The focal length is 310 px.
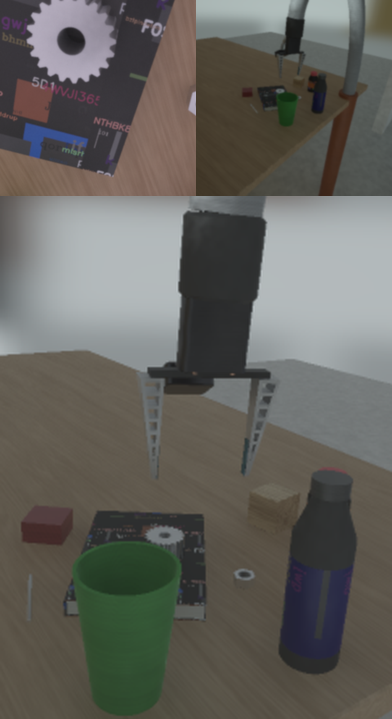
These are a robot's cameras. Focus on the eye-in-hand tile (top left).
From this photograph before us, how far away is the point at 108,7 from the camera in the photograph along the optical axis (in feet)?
0.487

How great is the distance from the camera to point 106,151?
0.192 metres

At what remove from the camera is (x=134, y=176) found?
0.218 meters

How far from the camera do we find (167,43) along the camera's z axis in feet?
0.581

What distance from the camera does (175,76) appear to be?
184mm
